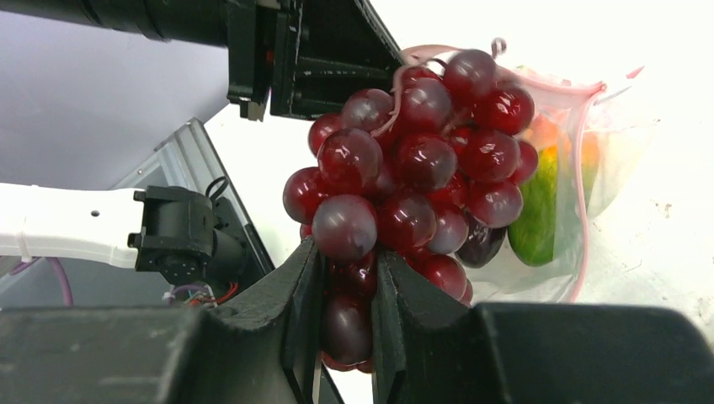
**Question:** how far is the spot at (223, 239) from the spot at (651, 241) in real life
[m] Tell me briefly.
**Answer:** Roughly 0.432 m.

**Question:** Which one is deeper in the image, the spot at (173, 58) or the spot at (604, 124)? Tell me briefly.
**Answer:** It's the spot at (173, 58).

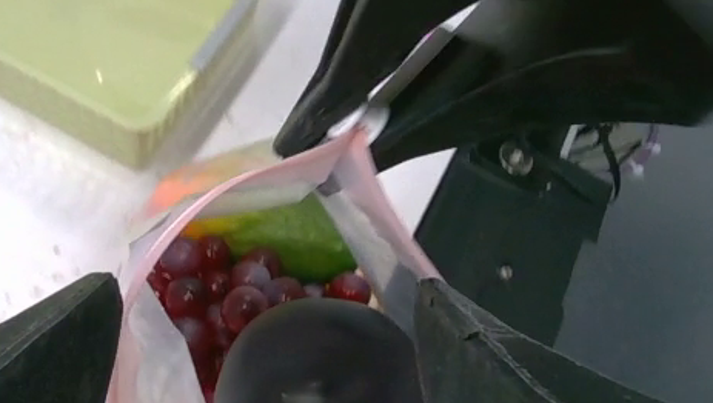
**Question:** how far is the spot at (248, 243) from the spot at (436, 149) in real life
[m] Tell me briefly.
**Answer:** Roughly 0.148 m.

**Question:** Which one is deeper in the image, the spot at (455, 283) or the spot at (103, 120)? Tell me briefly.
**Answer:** It's the spot at (455, 283).

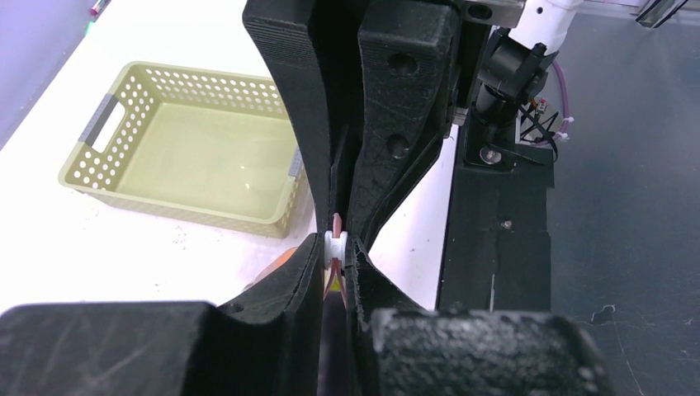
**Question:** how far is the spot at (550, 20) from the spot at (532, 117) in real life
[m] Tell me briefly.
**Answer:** Roughly 0.190 m.

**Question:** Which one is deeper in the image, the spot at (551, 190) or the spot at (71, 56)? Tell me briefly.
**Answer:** It's the spot at (71, 56).

